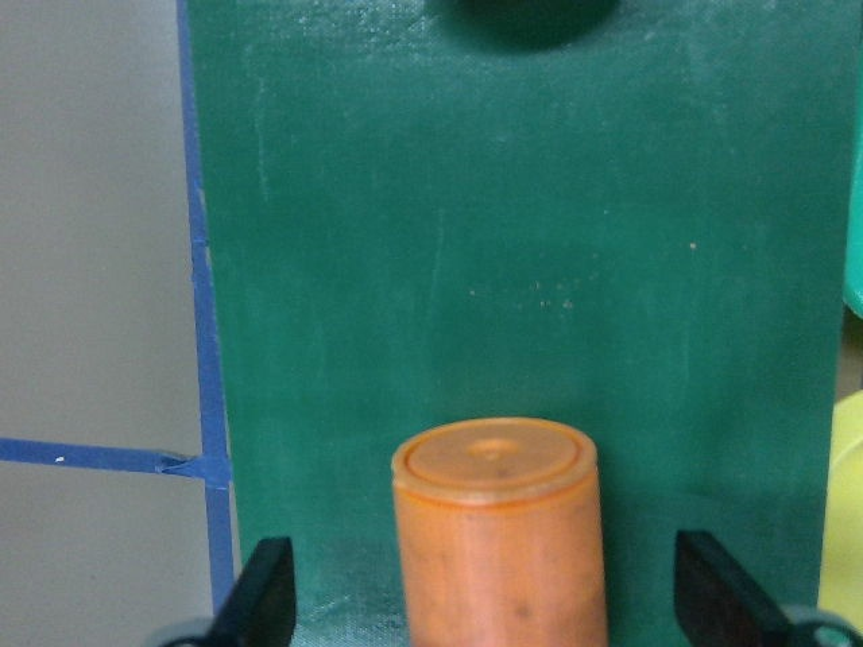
Query: Say the depth of the orange cylinder. Round it.
Result: 13cm.
Query: In the gripper's own frame, what is the left/right and up/down move toward the orange cylinder? Round it.
Result: Right by 0cm, up by 3cm.
